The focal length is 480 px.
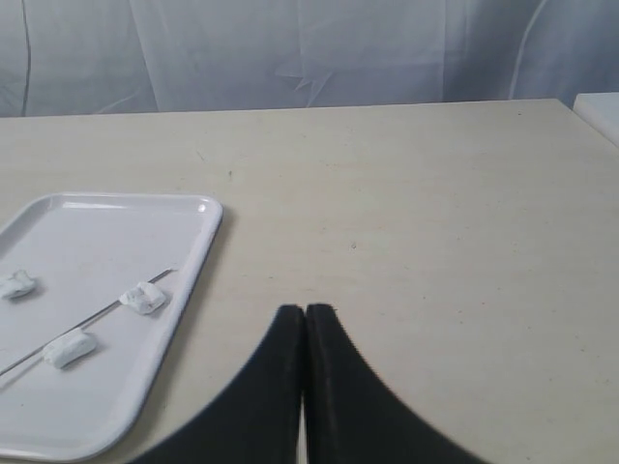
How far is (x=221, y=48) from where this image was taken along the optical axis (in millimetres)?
742

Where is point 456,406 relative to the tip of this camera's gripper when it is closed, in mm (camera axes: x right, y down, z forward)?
(91, 86, 170)

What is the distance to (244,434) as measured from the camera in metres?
0.07

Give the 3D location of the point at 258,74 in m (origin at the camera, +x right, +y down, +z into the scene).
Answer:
(-0.078, -0.219, 0.762)

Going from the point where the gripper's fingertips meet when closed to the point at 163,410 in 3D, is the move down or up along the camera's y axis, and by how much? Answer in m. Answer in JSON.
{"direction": "down", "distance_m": 0.090}

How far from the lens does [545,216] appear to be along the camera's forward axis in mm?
446

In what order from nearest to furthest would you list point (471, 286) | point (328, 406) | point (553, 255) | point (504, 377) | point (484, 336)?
1. point (328, 406)
2. point (504, 377)
3. point (484, 336)
4. point (471, 286)
5. point (553, 255)

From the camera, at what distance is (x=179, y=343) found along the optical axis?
336 millimetres

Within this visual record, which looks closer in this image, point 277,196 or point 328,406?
point 328,406

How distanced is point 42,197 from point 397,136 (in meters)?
0.40

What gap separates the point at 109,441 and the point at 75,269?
0.578ft

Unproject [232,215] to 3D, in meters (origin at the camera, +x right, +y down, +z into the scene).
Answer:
(-0.073, 0.003, 0.465)

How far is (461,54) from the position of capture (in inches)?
28.59

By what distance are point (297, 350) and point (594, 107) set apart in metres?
0.65

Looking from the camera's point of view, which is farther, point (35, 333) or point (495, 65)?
point (495, 65)

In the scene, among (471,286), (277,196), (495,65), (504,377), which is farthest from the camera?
(495,65)

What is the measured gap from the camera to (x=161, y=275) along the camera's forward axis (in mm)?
392

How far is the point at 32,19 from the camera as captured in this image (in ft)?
2.42

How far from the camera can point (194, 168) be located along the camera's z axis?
544 millimetres

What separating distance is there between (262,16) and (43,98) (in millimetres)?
408

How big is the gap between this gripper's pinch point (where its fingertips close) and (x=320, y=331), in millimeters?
22

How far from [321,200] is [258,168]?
9.8cm

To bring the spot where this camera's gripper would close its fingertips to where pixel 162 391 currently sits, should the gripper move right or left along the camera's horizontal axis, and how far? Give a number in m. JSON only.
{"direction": "left", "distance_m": 0.091}

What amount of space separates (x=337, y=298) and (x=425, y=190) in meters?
0.18

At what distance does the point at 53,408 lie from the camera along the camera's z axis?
296 mm

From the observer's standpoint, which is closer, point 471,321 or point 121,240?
point 471,321

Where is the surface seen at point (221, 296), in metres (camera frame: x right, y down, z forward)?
(-0.067, 0.066, 0.373)
